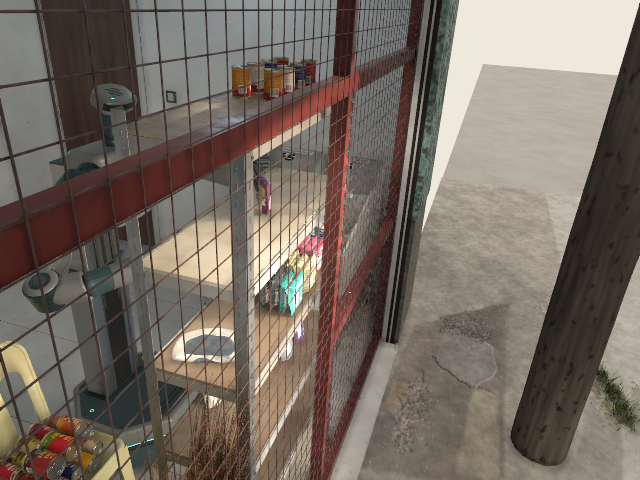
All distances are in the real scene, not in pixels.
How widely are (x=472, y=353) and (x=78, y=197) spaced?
10.017 feet

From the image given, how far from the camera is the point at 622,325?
357.1 cm

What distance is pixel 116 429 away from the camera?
2.175 meters

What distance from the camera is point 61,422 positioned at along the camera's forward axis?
1803mm

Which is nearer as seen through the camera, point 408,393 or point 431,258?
point 408,393

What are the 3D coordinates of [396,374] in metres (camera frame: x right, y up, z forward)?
(0.458, -0.805, 2.979)

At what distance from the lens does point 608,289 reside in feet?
6.607

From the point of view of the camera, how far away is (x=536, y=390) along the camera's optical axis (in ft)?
7.684

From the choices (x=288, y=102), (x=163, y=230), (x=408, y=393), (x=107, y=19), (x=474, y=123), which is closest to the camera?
(x=288, y=102)

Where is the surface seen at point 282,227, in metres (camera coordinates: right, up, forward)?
(-0.111, 0.037, 1.476)

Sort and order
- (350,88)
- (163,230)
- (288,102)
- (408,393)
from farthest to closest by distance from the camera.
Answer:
(163,230)
(408,393)
(350,88)
(288,102)

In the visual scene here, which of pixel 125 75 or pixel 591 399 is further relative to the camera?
pixel 125 75

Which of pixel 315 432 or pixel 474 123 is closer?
pixel 315 432

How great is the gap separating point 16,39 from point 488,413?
430.0cm

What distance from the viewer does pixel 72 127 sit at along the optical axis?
4051 millimetres

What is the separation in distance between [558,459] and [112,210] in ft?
8.460

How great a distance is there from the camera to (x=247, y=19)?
324.8cm

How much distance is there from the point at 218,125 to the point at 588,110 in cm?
1267.7

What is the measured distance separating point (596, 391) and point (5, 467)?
9.745ft

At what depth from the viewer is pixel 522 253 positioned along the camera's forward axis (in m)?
4.544

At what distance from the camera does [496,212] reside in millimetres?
5424

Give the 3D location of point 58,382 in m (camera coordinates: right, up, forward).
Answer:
(-1.456, -0.793, 2.773)

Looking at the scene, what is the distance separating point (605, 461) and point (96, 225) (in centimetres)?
278.7
